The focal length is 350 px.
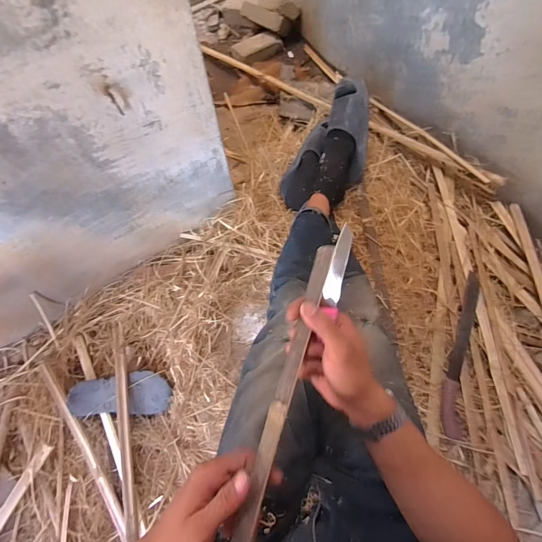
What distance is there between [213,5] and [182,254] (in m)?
1.389

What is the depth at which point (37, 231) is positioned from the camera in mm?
777

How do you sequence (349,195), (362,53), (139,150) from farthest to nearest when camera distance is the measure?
(362,53) > (349,195) > (139,150)

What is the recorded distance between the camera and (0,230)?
2.395 ft

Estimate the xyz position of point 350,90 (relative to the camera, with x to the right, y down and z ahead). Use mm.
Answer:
(216, -493, 954)

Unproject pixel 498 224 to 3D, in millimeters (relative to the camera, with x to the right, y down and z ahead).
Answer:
(652, -132, 1000)

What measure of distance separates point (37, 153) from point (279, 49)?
1.243 m

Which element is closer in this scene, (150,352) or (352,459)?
(352,459)

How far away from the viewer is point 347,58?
1365mm

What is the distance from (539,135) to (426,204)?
0.296 m

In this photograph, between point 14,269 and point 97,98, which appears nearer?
point 97,98

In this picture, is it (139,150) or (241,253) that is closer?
(139,150)

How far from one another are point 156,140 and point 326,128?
0.527 meters

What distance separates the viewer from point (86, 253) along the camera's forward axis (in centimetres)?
90.6

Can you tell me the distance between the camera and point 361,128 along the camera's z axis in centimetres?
96.5

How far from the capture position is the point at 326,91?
1.250 meters

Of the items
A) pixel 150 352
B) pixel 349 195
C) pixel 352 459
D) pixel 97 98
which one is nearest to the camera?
pixel 352 459

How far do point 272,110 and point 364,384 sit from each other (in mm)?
1248

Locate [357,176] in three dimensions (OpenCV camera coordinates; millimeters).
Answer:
(260, -283, 1049)

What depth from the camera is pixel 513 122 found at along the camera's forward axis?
35.82 inches

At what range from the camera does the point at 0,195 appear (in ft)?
2.203

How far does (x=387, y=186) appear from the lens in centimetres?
103.0

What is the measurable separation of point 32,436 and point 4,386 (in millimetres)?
166
